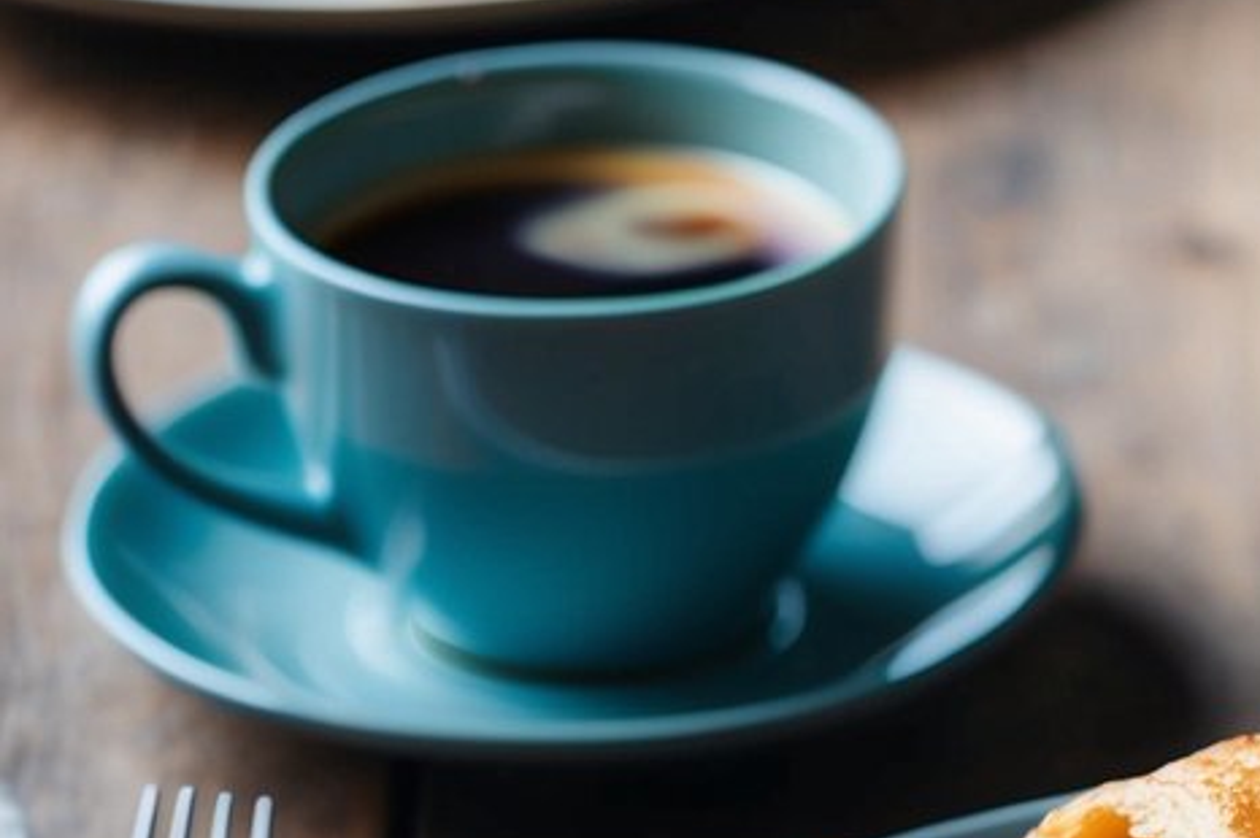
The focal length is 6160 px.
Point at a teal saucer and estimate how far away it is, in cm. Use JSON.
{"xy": [793, 663], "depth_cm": 101.5}
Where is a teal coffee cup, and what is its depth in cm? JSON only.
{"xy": [550, 339], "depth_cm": 96.5}
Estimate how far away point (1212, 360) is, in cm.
113.3
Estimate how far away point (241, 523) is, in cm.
103.2
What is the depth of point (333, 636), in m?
1.020
